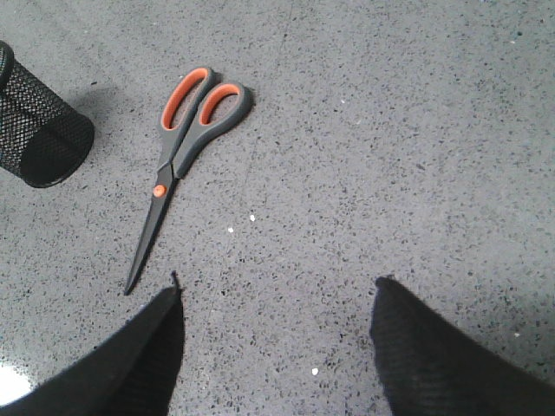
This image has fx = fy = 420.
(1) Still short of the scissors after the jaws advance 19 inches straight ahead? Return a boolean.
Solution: False
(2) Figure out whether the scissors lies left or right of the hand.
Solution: left
